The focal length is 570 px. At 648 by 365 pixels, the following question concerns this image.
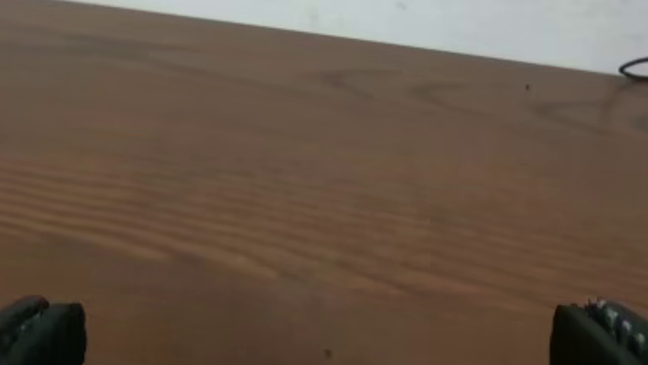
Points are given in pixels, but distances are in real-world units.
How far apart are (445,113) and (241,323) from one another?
10.99 inches

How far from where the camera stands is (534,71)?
58.0 cm

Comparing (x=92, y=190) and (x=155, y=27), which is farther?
(x=155, y=27)

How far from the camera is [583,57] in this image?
0.603 meters

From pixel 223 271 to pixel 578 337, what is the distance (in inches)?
9.70

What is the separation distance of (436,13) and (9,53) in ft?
1.369

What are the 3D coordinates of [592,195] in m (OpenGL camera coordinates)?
(0.194, -0.009, -0.415)

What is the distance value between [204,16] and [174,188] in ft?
0.997

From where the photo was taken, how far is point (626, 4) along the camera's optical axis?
0.567 meters

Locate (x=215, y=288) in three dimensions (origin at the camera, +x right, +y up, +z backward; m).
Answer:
(-0.059, -0.057, -0.312)

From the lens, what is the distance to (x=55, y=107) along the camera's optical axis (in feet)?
1.449

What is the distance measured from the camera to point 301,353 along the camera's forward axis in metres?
0.285

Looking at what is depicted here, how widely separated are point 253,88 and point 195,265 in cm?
21.6

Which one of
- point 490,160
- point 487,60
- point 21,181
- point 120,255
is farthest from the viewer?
point 487,60

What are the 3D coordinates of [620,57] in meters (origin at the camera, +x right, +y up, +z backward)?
(0.318, 0.134, -0.600)

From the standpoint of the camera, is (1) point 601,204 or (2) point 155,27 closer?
(1) point 601,204

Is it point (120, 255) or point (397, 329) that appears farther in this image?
point (120, 255)

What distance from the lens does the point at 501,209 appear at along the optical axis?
39.1 cm

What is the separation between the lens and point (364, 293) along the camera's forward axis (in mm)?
320

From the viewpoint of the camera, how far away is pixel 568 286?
1.112 feet

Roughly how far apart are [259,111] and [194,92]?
0.063 m

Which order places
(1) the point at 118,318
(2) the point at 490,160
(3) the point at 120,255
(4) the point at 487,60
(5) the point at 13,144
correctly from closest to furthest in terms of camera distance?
(1) the point at 118,318, (3) the point at 120,255, (5) the point at 13,144, (2) the point at 490,160, (4) the point at 487,60

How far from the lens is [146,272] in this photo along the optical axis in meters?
0.317
